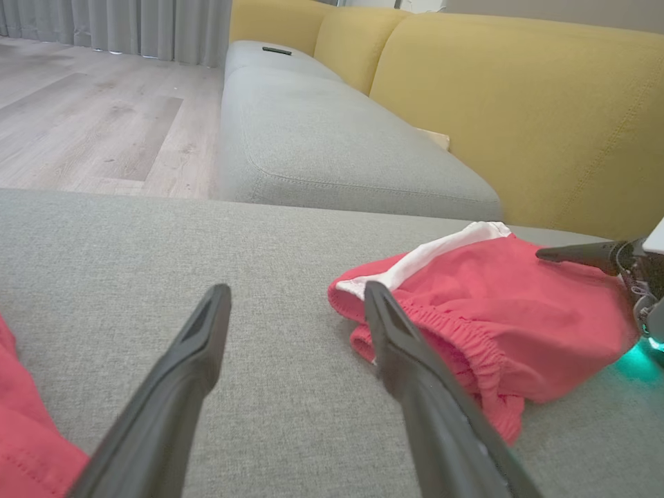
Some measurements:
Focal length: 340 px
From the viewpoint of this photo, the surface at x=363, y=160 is 65.3 cm away.
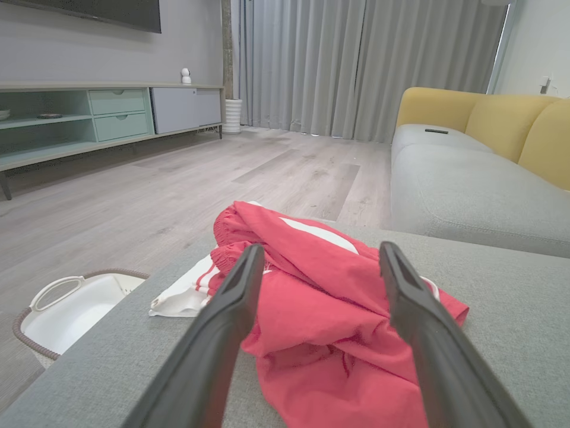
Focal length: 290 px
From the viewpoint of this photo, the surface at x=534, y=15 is 214.1 cm away.
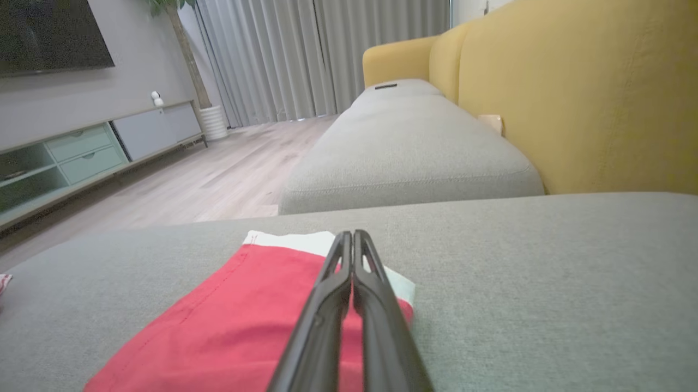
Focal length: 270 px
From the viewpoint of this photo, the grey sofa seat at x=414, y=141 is 63.6 cm away.
